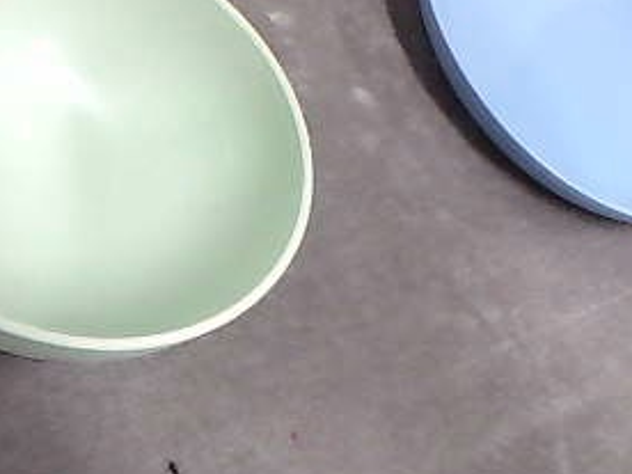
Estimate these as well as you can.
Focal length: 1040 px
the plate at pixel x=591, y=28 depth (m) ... 0.503
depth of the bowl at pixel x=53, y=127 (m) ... 0.342
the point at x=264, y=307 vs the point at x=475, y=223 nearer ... point at x=264, y=307
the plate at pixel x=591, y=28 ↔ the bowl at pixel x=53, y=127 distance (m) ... 0.277
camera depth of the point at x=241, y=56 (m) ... 0.339
